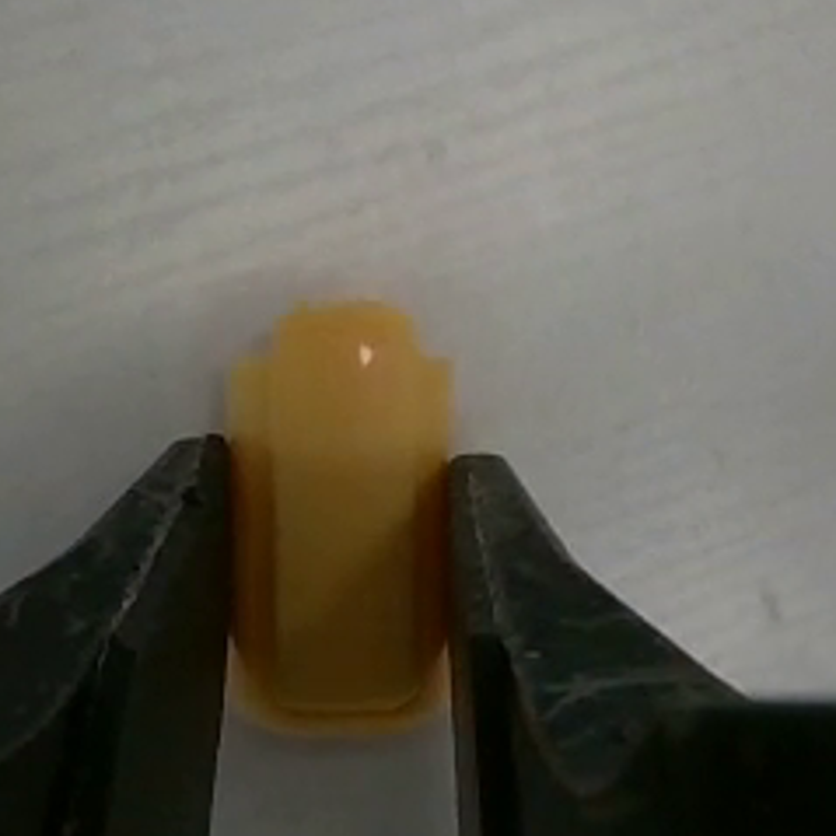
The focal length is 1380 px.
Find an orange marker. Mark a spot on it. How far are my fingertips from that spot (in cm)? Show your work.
Where the fingertips would meet: at (344, 482), depth: about 14.9 cm
Orange marker: at (337, 418), depth: about 13.5 cm
Ahead = object depth - fingertip depth = 13.5 - 14.9 = -1.4 cm
Right of the fingertips: about 0.0 cm
Down from the fingertips: about -0.8 cm
Distance = sqrt(ahead^2 + right^2 + down^2) = sqrt((-1.4)^2 + 0.0^2 + (-0.8)^2) = 1.6 cm
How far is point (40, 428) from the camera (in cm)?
15.0
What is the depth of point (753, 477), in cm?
15.8
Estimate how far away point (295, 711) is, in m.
0.14
